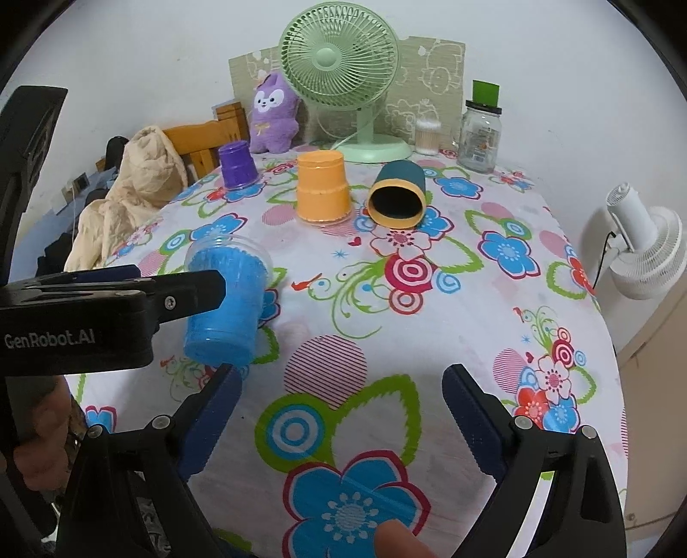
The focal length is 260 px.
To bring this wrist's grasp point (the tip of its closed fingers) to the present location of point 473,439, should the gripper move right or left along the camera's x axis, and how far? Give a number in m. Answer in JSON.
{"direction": "right", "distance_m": 0.047}

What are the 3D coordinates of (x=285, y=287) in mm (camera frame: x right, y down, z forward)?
(-52, -5, 243)

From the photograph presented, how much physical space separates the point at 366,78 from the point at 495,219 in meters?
0.29

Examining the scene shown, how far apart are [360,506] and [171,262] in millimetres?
334

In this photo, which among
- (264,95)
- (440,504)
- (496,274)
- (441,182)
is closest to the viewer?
(440,504)

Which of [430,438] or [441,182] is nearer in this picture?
[430,438]

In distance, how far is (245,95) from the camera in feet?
1.78

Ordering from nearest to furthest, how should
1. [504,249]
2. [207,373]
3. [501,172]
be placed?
[207,373] → [504,249] → [501,172]

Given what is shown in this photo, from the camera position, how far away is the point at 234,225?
331 millimetres

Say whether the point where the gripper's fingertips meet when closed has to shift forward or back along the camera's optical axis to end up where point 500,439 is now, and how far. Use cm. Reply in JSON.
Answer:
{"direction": "back", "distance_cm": 6.8}

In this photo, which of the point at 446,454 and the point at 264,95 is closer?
the point at 446,454

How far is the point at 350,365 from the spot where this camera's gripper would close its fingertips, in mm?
58

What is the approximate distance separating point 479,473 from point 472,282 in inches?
6.69

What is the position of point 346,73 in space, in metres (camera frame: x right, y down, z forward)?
(0.008, -0.347, 0.310)

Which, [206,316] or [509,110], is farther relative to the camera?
[509,110]

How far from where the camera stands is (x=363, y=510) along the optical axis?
0.12m

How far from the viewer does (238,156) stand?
0.38m

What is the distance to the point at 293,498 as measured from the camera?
121 mm

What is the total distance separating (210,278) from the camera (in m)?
0.11

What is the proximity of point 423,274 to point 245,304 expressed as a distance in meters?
0.16

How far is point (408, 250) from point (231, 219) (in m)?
0.25

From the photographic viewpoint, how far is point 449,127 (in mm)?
491

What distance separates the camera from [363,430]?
0.15 meters

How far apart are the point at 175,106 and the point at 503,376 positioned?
104.1 centimetres

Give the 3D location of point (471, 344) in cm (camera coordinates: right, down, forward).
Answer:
(10.1, 4.0, 18.7)

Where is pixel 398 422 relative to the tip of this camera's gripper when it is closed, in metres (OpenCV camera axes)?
(0.036, 0.047, 0.024)

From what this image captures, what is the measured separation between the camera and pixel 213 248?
175 mm
